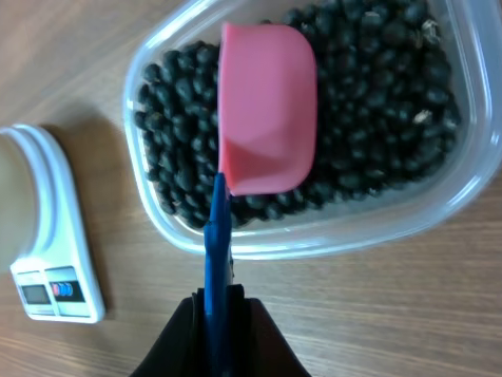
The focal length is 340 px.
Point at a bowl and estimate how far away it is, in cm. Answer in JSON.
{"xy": [354, 225], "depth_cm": 13.1}
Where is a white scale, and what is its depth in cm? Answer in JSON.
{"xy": [52, 270], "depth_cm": 36.1}
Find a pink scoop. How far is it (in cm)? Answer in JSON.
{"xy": [267, 100], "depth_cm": 13.1}
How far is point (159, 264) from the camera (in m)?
0.294
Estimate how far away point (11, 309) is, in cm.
49.1
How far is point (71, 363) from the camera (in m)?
0.407
